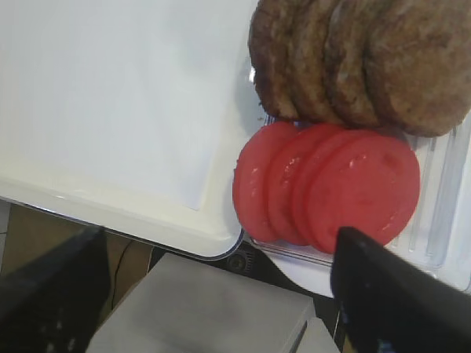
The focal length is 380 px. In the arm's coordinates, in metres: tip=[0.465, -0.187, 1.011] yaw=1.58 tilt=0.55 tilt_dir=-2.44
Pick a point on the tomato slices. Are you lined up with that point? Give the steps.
Tomato slices: pixel (330, 189)
Where the gripper would land: (292, 223)
Gap right in the image ~ 0.023 m
Gap up in the image ~ 0.021 m
Image right, in the arm's axes = (cos(yaw), sin(yaw)) = (cos(1.58), sin(1.58)) = (-0.009, 1.000)
Image up, in the arm's axes = (-sin(yaw), cos(yaw)) = (-1.000, -0.009)
Move = gap right * image right + gap up * image up = 0.023 * (-0.009, 1.000) + 0.021 * (-1.000, -0.009) = (-0.021, 0.023) m
Target = tip + move = (0.465, -0.187) + (-0.021, 0.023) = (0.444, -0.164) m
Distance to move = sqrt((-0.021)**2 + 0.023**2) = 0.031 m
Lined up (within 0.02 m)? 0.031 >= 0.02, so no
